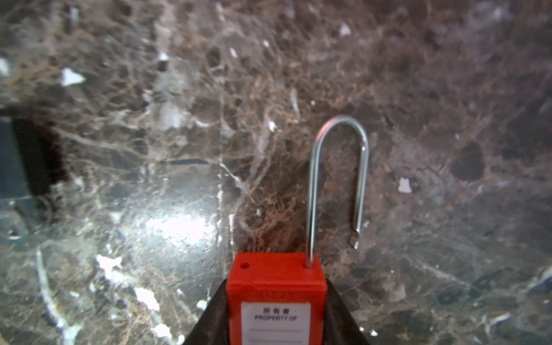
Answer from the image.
- Is the red padlock at (274, 287) less than 40mm from the camera? Write 1 for yes and 0 for no.
= 0
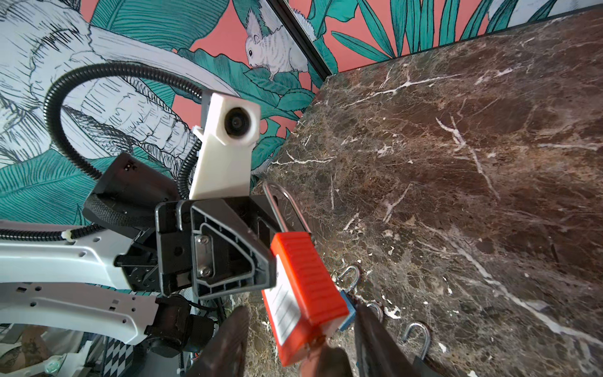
- Is pixel (259, 282) less than 200mm from the camera? Write 1 for yes and 0 for no.
= 1
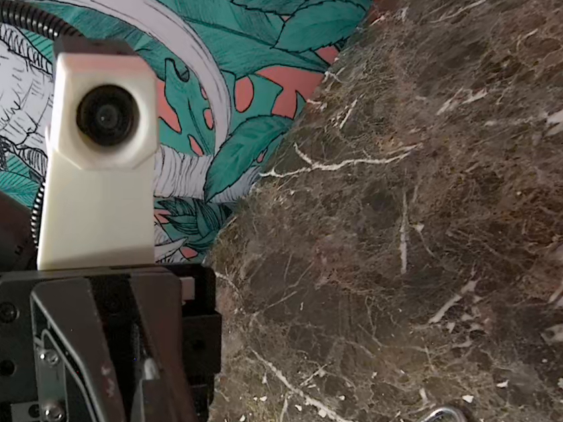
- Is pixel (200, 96) less than 1000mm from the camera? Write 1 for yes and 0 for no.
= 1
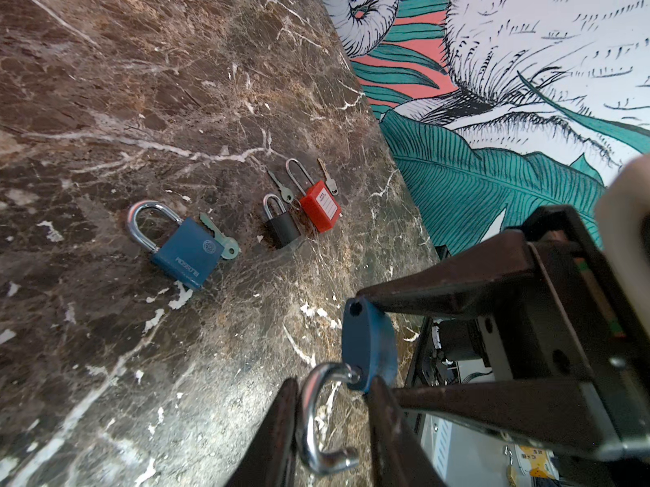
- Is the red padlock at (320, 207) less than 450mm from the camera? Write 1 for yes and 0 for no.
= 1
